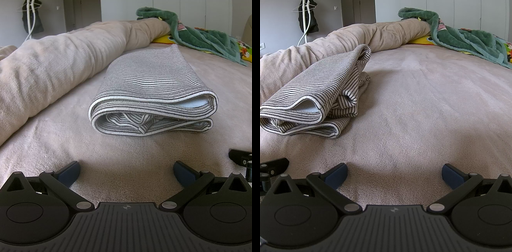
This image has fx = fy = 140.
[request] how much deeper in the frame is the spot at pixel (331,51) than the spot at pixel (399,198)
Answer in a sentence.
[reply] From the camera, the spot at pixel (331,51) is more distant than the spot at pixel (399,198) by 11.0 inches.
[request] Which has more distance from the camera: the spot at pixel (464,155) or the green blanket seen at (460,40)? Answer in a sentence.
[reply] Depth comparison of the green blanket seen at (460,40) and the spot at pixel (464,155): the farther is the green blanket seen at (460,40).
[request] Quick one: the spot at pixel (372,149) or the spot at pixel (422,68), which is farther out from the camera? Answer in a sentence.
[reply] Comparing how far the spot at pixel (422,68) and the spot at pixel (372,149) are from the camera, the farther is the spot at pixel (422,68).
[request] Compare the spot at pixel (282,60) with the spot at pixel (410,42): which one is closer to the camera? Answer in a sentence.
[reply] Measured from the camera, the closer of the spot at pixel (282,60) and the spot at pixel (410,42) is the spot at pixel (282,60).
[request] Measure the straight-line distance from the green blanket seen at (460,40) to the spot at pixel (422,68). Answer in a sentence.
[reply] The distance separating the green blanket seen at (460,40) and the spot at pixel (422,68) is roughly 21.2 inches.
